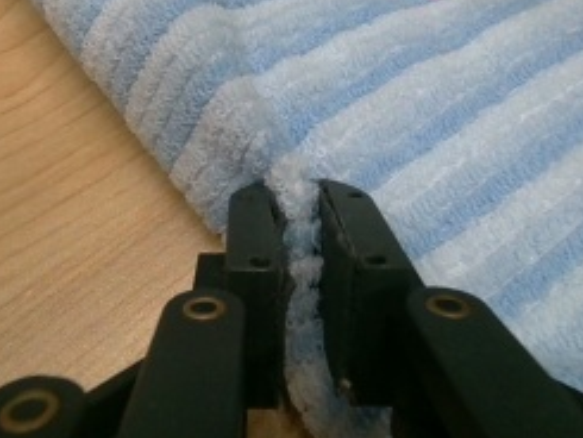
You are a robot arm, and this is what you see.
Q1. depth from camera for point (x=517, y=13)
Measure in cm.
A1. 14.1 centimeters.

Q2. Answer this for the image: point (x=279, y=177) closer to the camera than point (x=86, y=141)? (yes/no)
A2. Yes.

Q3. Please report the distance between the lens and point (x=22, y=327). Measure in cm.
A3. 10.2 centimeters.

